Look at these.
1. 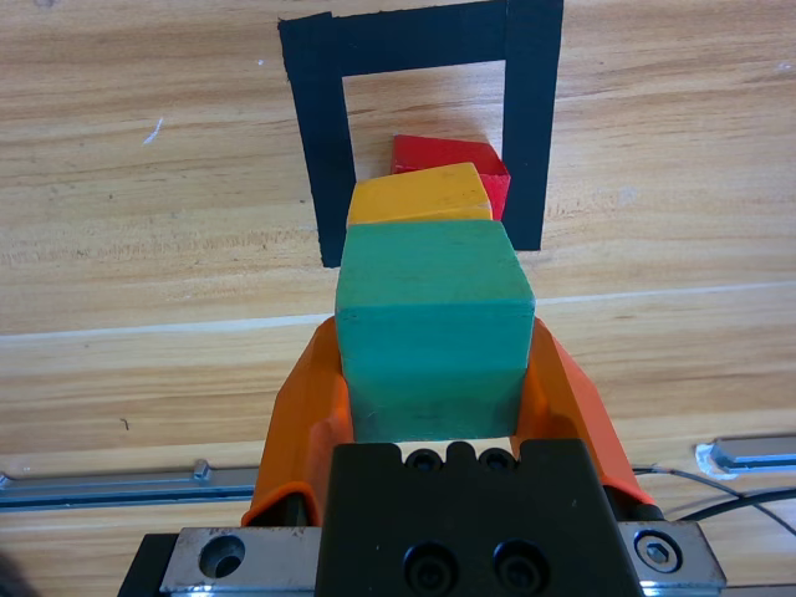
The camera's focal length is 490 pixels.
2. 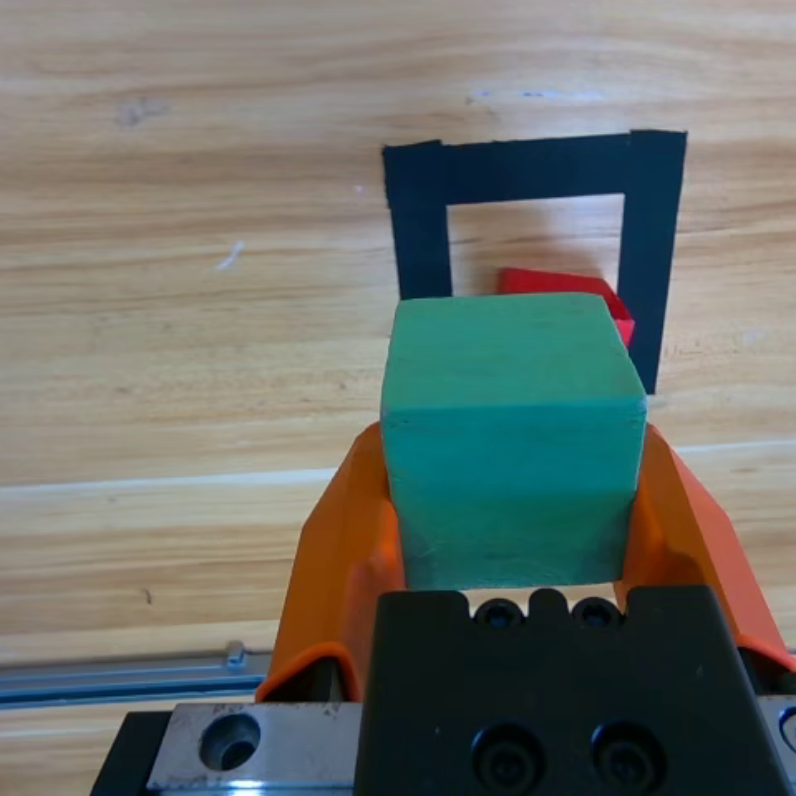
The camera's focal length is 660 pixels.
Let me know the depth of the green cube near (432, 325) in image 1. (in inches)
4.0 inches
